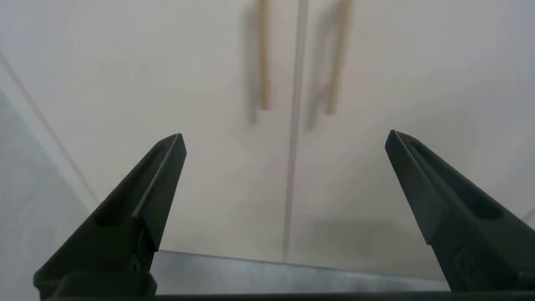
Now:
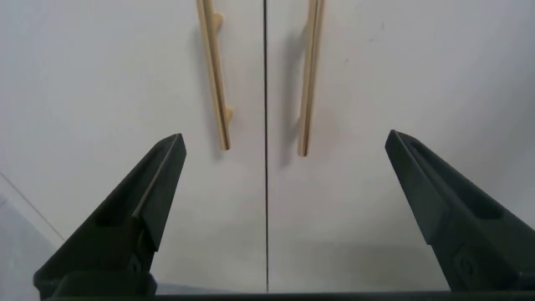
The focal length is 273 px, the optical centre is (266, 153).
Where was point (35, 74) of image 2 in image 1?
[115, 44]
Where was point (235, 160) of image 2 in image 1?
[267, 119]
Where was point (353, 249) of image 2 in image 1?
[361, 206]
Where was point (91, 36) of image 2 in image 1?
[166, 12]
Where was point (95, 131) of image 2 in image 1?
[154, 94]
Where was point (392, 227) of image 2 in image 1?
[395, 182]
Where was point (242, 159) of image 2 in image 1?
[273, 118]
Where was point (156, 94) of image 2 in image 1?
[210, 61]
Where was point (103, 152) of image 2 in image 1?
[157, 113]
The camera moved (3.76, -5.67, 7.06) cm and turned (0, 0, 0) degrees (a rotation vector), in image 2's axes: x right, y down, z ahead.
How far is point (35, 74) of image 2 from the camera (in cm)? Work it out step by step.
In image 1: (115, 44)
Lens distortion: small
Without the rotation = (115, 44) rotated by (0, 0, 0) degrees = (115, 44)
Disparity in x = 115 − 35 = 80 px
Pixels from centre = 115 − 266 = -151 px
Depth = (focal length × move right − pixels from centre × move ahead) / disparity = (273 × 3.76 − (-151) × 7.06) / 80 = (1026.48 − (-1066.06)) / 80 = 2092.54 / 80 = 26.2 cm
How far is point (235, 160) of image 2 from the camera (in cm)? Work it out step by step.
In image 1: (267, 119)
Lens distortion: small
Without the rotation = (267, 119) rotated by (0, 0, 0) degrees = (267, 119)
Disparity in y = 119 − 160 = -41 px
Pixels from centre = 119 − 153 = -34 px
Depth = (focal length × move down − pixels from centre × move ahead) / disparity = (273 × (-5.67) − (-34) × 7.06) / (-41) = (-1547.91 − (-240.04)) / (-41) = -1307.87 / (-41) = 31.9 cm
